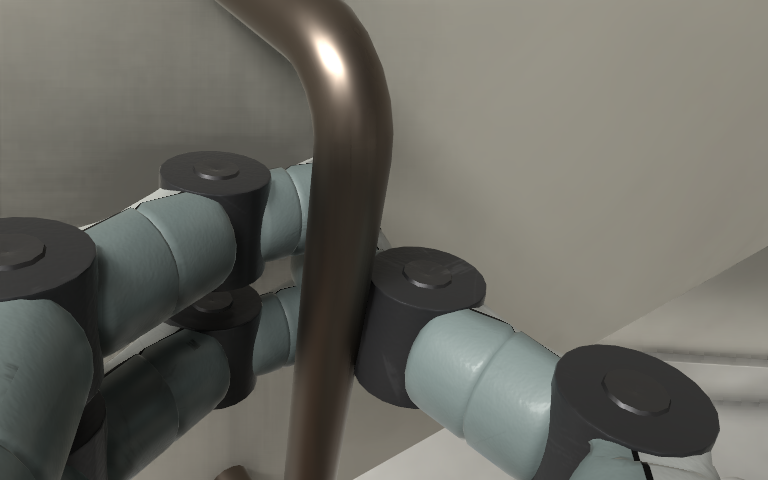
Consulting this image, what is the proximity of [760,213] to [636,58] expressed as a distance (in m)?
0.188

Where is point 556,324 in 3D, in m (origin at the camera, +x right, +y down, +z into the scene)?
(0.063, 0.031, 0.254)

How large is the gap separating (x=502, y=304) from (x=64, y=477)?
0.157 meters

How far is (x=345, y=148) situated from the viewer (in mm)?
82

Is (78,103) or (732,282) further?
(732,282)

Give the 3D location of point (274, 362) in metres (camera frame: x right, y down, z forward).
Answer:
(-0.018, 0.021, 0.116)

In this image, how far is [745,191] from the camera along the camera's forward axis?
29.6cm

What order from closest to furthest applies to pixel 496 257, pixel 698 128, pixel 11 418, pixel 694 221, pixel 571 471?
pixel 11 418 → pixel 571 471 → pixel 496 257 → pixel 698 128 → pixel 694 221

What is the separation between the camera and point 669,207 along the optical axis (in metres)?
0.254

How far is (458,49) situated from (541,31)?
2.4cm

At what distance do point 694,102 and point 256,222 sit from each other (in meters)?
0.168

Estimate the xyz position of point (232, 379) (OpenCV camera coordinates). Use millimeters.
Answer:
(-25, 23, 112)

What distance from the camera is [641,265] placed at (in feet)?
0.891

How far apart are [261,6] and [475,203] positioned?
0.098m

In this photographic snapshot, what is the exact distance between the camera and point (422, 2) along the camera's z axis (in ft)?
0.412

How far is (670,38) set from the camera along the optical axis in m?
0.185

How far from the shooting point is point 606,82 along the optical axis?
17.9 centimetres

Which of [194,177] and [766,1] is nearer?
[194,177]

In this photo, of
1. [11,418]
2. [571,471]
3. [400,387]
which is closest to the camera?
[11,418]

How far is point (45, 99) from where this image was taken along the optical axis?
9.5 centimetres

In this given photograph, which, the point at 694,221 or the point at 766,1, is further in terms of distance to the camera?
the point at 694,221

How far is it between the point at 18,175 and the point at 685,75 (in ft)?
0.587

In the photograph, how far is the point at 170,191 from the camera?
0.096m
